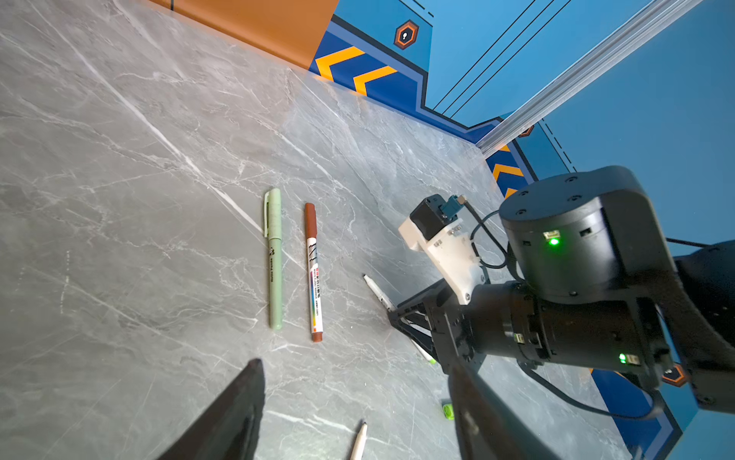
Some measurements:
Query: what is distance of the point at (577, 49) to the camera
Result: 58.7 centimeters.
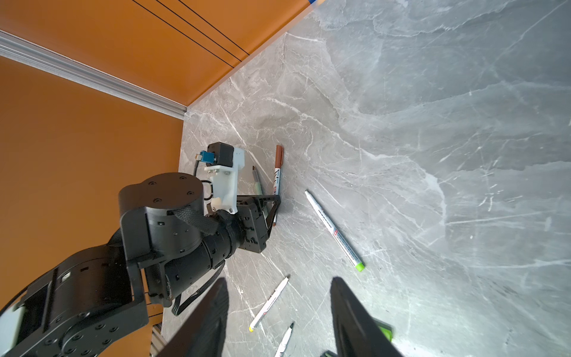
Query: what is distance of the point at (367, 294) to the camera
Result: 24.7 centimeters.
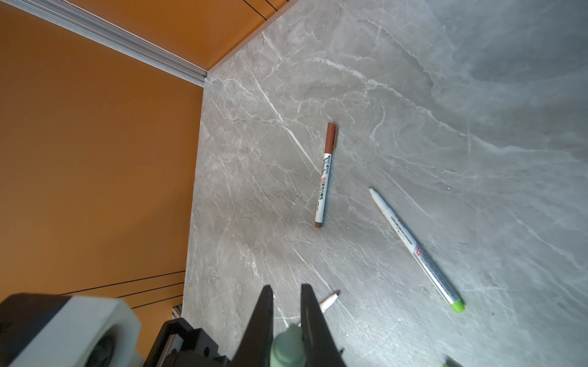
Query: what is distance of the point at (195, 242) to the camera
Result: 59.6 centimeters.
